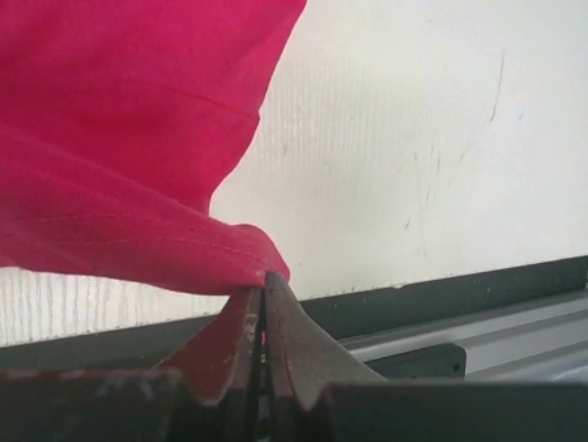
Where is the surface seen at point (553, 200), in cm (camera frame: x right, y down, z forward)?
(20.0, -1.6, 40.4)

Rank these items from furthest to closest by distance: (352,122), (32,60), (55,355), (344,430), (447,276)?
(447,276)
(352,122)
(55,355)
(32,60)
(344,430)

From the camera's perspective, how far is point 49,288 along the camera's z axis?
0.769 ft

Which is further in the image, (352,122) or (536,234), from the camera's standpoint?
(536,234)

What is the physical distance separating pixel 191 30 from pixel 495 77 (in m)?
0.218

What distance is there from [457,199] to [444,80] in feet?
0.262

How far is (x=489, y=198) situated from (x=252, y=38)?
8.27 inches

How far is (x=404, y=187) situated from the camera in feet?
1.082

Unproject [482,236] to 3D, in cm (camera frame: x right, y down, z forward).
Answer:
(13.5, 1.1, 37.3)

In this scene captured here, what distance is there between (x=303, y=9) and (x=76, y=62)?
0.124 m

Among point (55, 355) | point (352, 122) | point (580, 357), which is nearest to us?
point (55, 355)

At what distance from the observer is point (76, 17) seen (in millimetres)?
210

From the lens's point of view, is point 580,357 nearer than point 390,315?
No

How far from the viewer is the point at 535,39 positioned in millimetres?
364

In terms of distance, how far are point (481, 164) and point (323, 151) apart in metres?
0.129

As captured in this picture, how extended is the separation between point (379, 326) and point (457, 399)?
1.109ft

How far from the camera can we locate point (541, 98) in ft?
1.241

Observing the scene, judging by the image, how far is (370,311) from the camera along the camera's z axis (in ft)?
1.165

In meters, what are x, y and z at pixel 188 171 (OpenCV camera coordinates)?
(-0.052, -0.024, 0.250)

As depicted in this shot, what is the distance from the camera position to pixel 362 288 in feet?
1.075

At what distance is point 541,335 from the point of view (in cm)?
42.9

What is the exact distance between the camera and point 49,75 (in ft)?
0.695

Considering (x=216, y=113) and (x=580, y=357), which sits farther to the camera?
(x=580, y=357)
